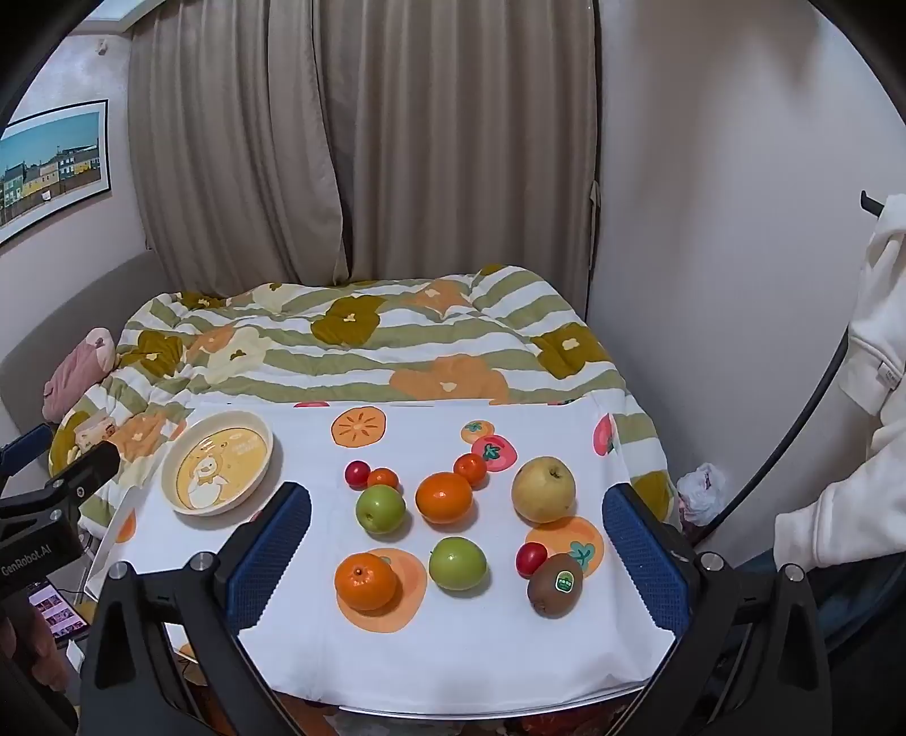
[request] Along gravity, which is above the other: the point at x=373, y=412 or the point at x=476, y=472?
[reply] The point at x=476, y=472.
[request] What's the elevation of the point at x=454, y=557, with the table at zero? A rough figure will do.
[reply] About 2 inches.
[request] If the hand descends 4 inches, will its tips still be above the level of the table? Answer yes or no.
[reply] Yes.
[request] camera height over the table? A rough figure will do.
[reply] About 13 inches.
